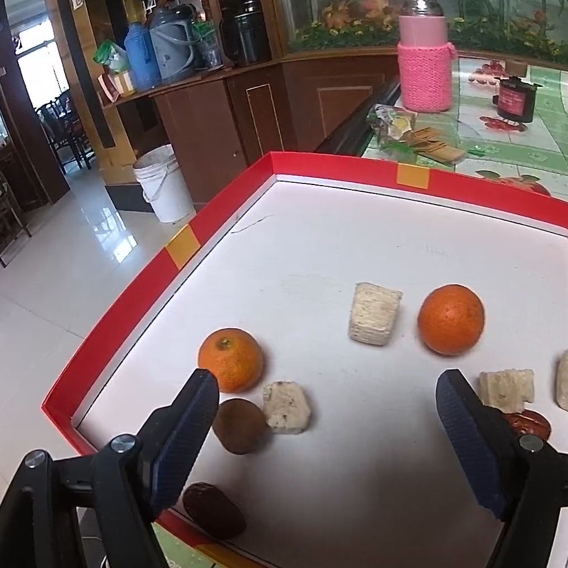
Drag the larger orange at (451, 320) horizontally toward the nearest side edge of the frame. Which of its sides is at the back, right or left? Left.
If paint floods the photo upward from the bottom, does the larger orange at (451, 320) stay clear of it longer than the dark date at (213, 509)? Yes.
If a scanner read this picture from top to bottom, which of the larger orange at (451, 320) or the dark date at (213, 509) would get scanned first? The larger orange.
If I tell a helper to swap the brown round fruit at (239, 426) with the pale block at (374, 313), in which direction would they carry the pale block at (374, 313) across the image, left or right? Left.
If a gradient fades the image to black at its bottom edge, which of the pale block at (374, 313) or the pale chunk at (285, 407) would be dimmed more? The pale chunk.
